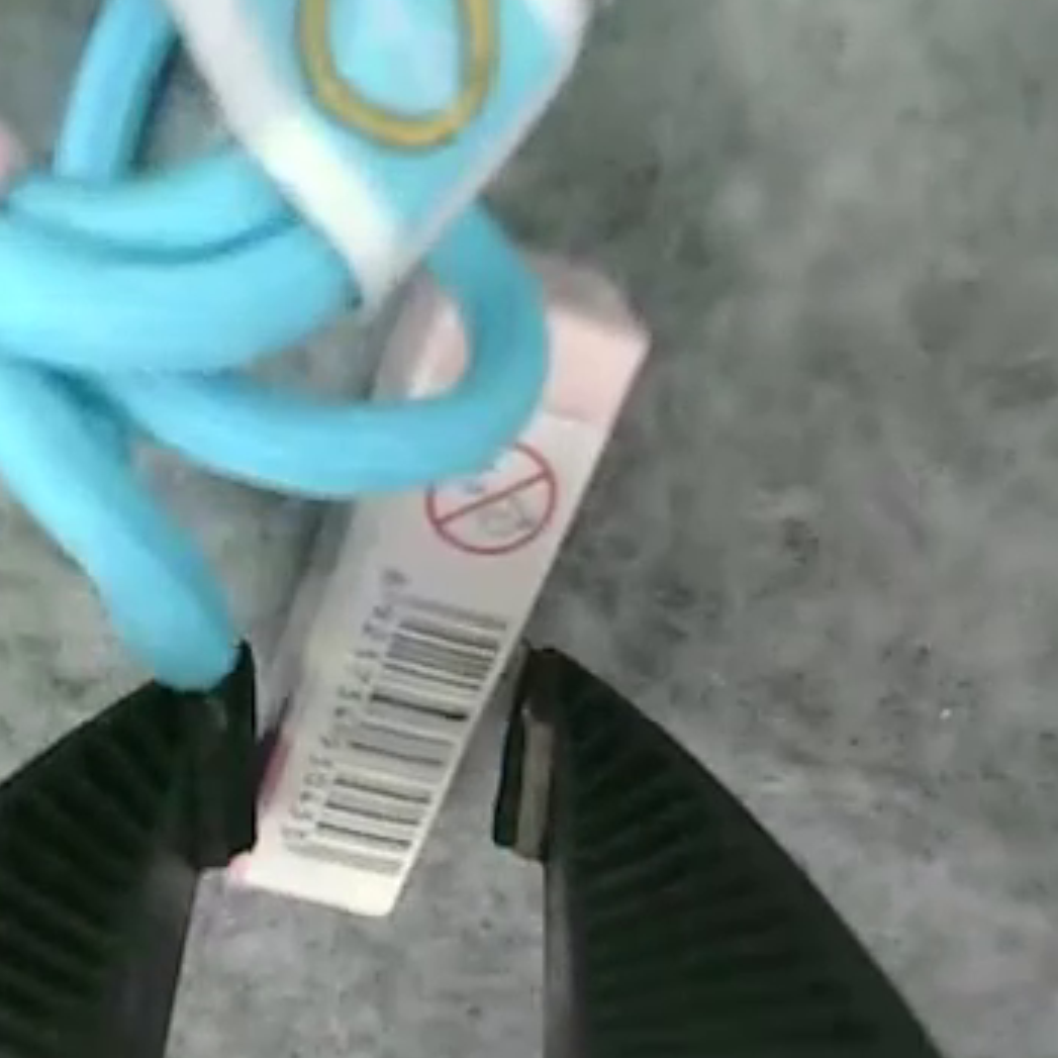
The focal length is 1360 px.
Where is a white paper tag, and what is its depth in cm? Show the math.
Pixel: (410, 665)
Endpoints: (321, 540), (526, 623)
Span in the image = sqrt((526 - 321)^2 + (623 - 540)^2) = 221 px
Actual span: about 1.9 cm
Depth = focal length * actual span / span in the image = 1360 * 1.9 / 221 = 11.7 cm
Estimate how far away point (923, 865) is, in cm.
13.7
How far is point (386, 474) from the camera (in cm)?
8.8
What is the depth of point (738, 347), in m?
0.116
